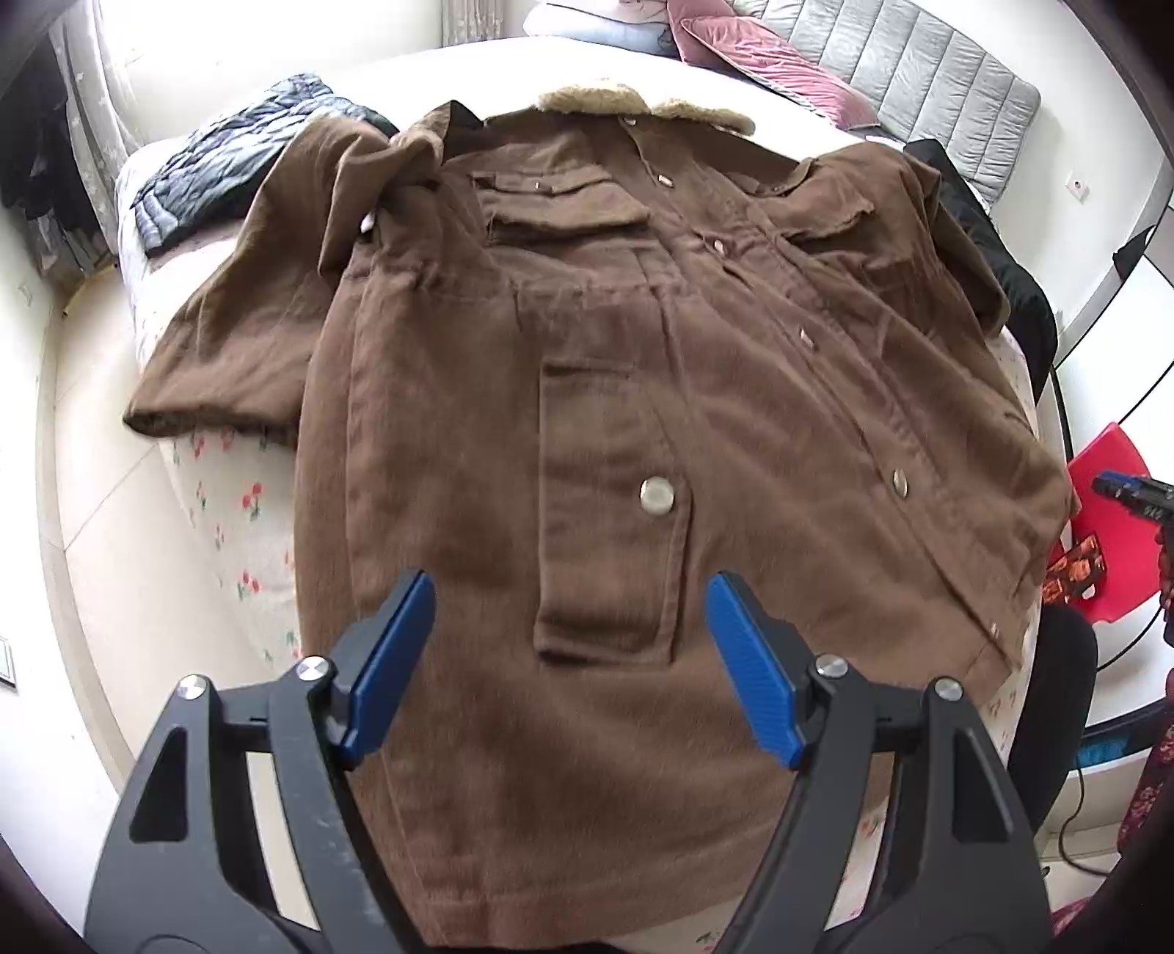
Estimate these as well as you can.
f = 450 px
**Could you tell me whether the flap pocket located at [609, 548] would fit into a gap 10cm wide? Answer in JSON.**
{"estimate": true}

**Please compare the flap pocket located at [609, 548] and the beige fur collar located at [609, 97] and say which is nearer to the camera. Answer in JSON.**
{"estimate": "flap pocket"}

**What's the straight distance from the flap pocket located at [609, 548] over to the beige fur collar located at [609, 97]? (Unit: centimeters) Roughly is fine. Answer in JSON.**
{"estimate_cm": 44}

